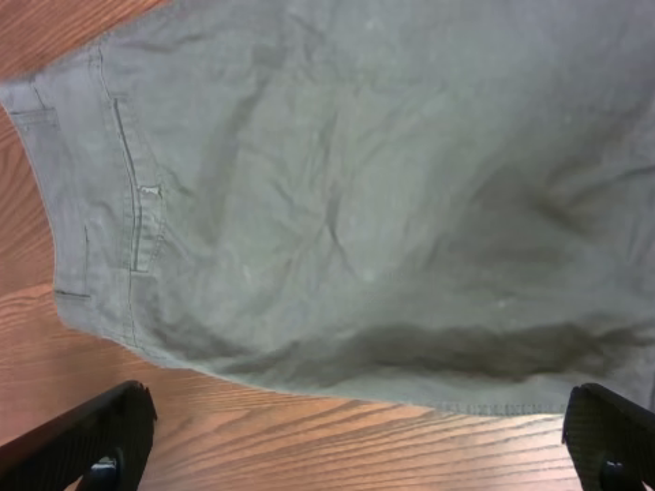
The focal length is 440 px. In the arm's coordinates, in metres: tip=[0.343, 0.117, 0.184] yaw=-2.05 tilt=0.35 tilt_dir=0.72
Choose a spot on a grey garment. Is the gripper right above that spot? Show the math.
Grey garment: pixel (437, 203)
Going straight down, the gripper lands at: (462, 211)
Offset right in the picture ~ -0.015 m
Offset up in the picture ~ 0.003 m
Picture right, in the arm's axes = (cos(yaw), sin(yaw)) = (cos(-2.05), sin(-2.05)) = (-0.461, -0.887)
Picture up, in the arm's axes = (-sin(yaw), cos(yaw)) = (0.887, -0.461)
Move = offset right * picture right + offset up * picture up = -0.015 * (-0.461, -0.887) + 0.003 * (0.887, -0.461) = (0.010, 0.012) m
Target = tip + move = (0.343, 0.117) + (0.010, 0.012) = (0.353, 0.129) m
Distance to move = sqrt(0.010**2 + 0.012**2) = 0.016 m
Lined up (within 0.02 m)? 0.016 < 0.02, so yes
